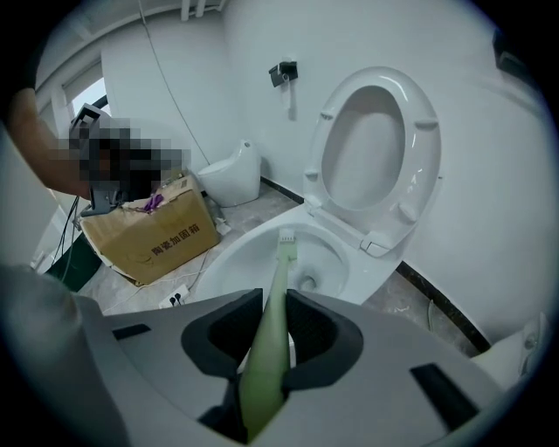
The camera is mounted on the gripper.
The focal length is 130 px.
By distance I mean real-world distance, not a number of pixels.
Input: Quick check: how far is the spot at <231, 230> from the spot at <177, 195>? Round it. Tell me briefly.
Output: They're about 53 centimetres apart.
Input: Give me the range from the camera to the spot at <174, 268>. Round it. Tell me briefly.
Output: Roughly 81 centimetres.
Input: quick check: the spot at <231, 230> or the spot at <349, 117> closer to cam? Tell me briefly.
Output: Looks like the spot at <349, 117>.
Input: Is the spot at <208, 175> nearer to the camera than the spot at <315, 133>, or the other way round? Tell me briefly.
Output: The spot at <315, 133> sits closer.
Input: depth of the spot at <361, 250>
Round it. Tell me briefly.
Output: It's about 32 centimetres away.
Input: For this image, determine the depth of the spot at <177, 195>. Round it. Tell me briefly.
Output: About 66 centimetres.
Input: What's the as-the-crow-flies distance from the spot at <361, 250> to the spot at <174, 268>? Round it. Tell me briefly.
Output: Looks like 113 centimetres.
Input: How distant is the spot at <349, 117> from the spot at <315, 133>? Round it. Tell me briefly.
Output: Close to 11 centimetres.
